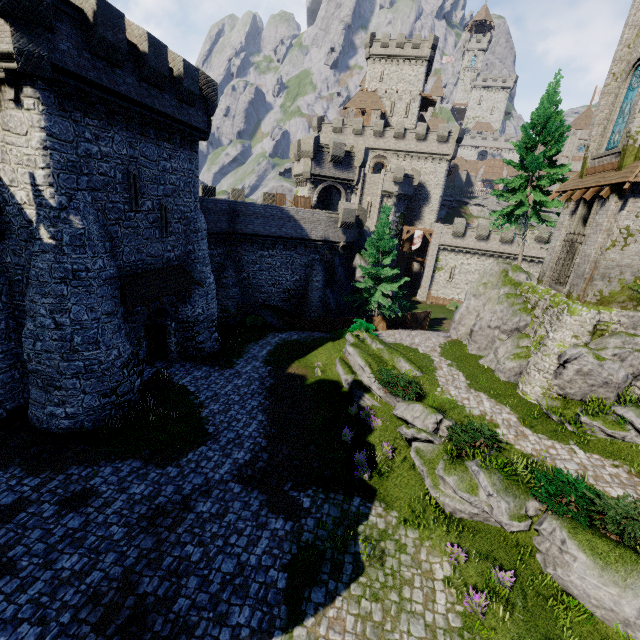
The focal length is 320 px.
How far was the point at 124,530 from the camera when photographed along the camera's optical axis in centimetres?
1057

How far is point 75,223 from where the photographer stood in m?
12.8

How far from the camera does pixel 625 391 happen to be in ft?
44.6

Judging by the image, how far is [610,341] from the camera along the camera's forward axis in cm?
1492

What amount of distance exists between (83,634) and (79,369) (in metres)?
9.49

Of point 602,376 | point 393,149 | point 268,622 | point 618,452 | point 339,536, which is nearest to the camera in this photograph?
point 268,622

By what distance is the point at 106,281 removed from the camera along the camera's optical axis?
47.4ft

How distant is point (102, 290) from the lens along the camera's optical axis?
14156mm

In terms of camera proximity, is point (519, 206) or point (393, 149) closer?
point (519, 206)

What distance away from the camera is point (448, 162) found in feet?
152

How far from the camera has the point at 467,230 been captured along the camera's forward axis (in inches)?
1666

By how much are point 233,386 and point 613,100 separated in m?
25.8

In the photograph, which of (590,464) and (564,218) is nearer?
(590,464)

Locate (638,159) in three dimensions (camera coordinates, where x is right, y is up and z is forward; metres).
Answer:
(14.28, 7.20, 14.35)

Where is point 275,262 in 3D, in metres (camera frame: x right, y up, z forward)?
(-4.17, 5.39, 29.98)

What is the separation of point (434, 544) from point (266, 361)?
15086mm

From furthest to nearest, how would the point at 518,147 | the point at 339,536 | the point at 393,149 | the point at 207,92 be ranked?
the point at 393,149, the point at 518,147, the point at 207,92, the point at 339,536

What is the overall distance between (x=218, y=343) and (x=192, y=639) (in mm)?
17930

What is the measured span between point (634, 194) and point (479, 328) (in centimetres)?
1011

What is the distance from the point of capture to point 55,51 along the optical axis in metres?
10.9

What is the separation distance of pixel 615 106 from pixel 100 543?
2904 centimetres

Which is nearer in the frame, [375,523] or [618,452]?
[375,523]

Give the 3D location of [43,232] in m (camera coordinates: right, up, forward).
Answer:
(-10.94, 3.46, 12.66)
